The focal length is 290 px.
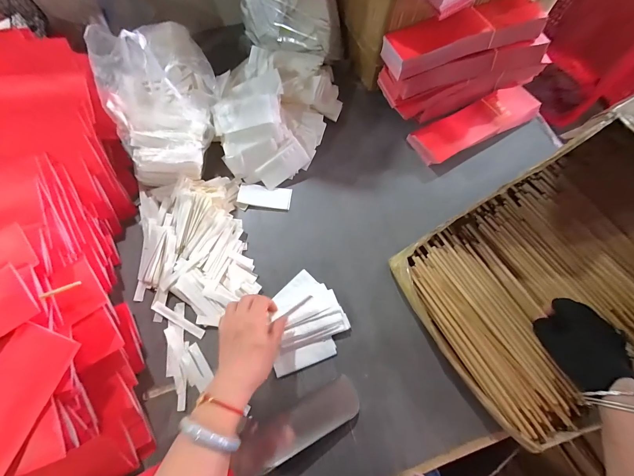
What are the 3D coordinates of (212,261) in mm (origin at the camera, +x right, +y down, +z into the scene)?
(-169, 38, 473)

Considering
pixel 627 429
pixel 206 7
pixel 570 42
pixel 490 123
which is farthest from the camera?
pixel 570 42

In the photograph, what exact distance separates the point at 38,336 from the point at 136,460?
202 mm

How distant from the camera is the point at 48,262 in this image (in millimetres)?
390

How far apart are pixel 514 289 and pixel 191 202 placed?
523 millimetres

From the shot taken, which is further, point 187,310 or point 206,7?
point 206,7

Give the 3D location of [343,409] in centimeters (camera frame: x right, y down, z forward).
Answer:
(3.8, 24.1, 41.0)

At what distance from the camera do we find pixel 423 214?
0.513 metres

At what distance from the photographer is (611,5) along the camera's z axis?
1.163m

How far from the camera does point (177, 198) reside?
0.494m

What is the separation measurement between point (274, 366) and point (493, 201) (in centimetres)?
46.3

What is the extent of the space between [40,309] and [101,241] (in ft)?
0.452

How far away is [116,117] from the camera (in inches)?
17.51

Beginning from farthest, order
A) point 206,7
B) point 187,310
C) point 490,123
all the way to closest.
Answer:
point 206,7 → point 490,123 → point 187,310

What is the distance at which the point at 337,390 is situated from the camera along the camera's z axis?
421 mm

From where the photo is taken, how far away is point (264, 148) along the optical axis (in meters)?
0.519

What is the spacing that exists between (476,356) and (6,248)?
2.084 feet

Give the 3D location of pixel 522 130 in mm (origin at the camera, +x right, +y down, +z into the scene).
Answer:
(433, -226, 614)

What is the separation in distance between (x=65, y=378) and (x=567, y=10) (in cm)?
205.8

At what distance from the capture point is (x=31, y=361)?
342mm

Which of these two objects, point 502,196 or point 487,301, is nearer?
point 487,301

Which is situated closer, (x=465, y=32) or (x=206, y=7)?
(x=465, y=32)

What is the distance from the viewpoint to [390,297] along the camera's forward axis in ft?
1.552
